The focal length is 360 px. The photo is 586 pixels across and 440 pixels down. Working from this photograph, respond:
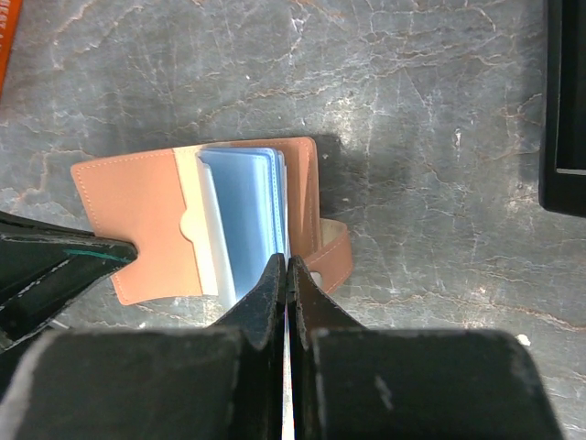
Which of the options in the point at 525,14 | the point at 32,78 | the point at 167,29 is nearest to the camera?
the point at 525,14

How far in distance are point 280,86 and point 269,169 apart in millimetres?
58

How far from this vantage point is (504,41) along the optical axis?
14.9 cm

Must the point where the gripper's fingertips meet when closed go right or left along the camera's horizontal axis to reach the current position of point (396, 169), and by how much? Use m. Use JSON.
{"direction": "right", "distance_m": 0.056}

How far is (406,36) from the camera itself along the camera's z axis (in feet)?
0.54

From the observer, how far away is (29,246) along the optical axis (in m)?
0.19

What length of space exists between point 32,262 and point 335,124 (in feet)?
0.60

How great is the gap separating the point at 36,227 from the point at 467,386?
0.760ft

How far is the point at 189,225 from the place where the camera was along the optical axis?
235 millimetres

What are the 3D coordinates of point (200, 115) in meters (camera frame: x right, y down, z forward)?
(-0.057, -0.066, 0.222)

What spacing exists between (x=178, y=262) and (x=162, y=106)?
0.10 meters

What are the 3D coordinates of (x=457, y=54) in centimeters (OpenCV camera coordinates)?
(7.3, -7.4, 15.7)

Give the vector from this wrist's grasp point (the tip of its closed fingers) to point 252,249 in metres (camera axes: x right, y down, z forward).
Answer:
(-0.018, -0.003, 0.036)

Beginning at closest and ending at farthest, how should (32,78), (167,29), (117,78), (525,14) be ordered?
(525,14)
(167,29)
(117,78)
(32,78)

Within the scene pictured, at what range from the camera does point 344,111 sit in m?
0.18

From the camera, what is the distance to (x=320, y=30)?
0.18 m

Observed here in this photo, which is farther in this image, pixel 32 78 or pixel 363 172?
pixel 32 78

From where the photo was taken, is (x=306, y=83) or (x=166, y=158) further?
(x=166, y=158)

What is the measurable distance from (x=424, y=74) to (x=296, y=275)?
0.11m

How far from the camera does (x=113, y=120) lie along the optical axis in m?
0.25

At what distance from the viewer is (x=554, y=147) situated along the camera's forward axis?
4.92 inches

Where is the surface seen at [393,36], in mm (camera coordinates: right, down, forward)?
(47, -86, 166)

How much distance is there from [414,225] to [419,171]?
0.03m

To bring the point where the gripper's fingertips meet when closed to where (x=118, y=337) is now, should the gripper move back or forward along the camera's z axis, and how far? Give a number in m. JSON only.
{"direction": "back", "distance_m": 0.115}

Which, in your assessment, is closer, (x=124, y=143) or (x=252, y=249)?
(x=252, y=249)

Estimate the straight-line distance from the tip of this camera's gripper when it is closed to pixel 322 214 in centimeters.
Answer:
6.3

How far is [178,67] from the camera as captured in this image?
220 mm
